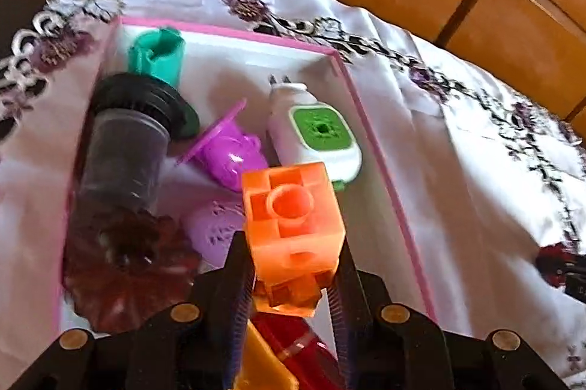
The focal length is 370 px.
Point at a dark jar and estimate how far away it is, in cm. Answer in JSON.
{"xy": [128, 147], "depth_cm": 17.1}
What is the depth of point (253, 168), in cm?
21.0
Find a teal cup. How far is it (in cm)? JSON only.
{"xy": [158, 54], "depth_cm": 21.2}
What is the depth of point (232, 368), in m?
0.066
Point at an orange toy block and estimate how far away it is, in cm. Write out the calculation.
Pixel: (293, 225)
Opposite edges: (249, 248), (345, 234)
Size in pixels = √((345 − 249)² + (248 − 234)²) = 97 px
Actual size ≈ 2.3 cm
Depth = focal length × actual size / size in pixels = 370 × 2.3 / 97 = 8.8 cm
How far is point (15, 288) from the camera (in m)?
0.141
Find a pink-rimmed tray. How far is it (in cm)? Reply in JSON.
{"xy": [386, 183], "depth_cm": 23.8}
